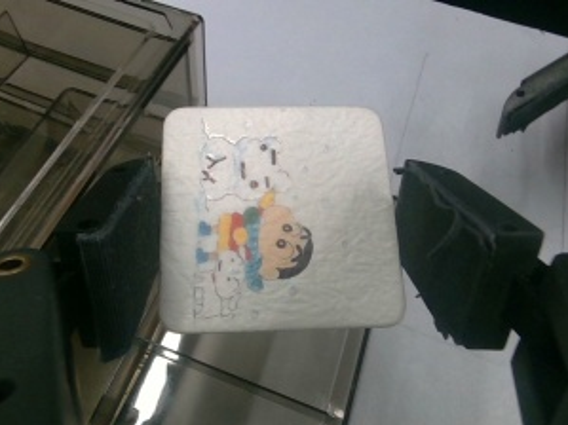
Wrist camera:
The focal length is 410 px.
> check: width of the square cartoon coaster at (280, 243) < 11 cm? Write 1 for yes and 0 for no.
1
